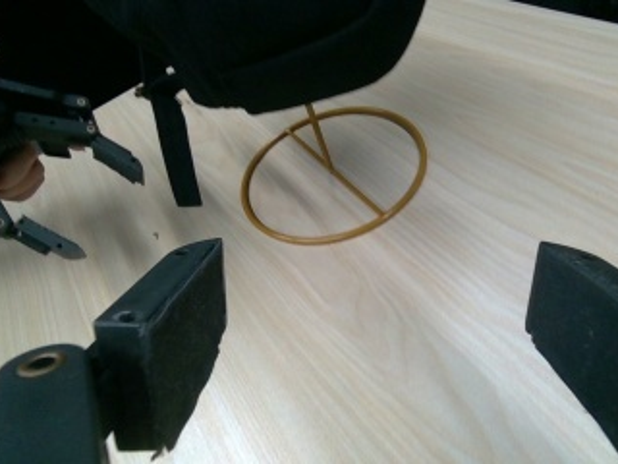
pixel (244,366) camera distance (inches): 10.6
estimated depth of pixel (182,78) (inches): 8.9
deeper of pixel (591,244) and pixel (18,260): pixel (18,260)
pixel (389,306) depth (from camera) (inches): 10.4
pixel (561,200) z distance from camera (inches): 10.7
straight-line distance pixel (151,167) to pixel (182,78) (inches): 9.4
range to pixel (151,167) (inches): 17.5
